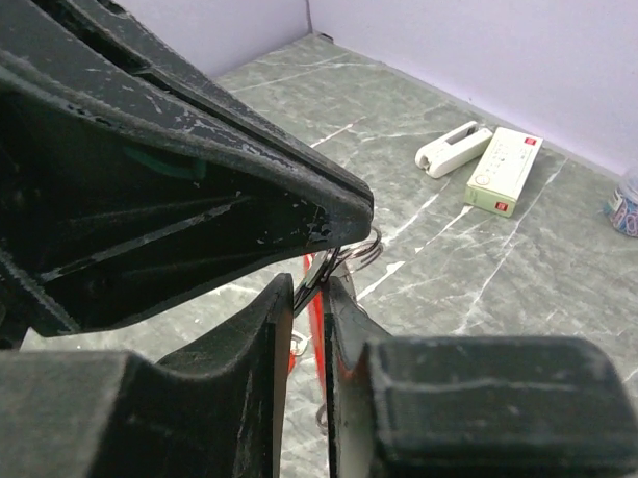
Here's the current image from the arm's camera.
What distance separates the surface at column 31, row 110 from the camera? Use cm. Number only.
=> 7.2
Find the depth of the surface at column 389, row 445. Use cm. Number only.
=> 3.0
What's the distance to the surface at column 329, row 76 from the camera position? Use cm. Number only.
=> 69.3
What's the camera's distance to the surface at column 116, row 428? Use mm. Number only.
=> 32
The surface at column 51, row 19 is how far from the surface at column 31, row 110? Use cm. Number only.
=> 1.6
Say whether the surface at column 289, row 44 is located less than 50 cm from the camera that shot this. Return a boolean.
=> False
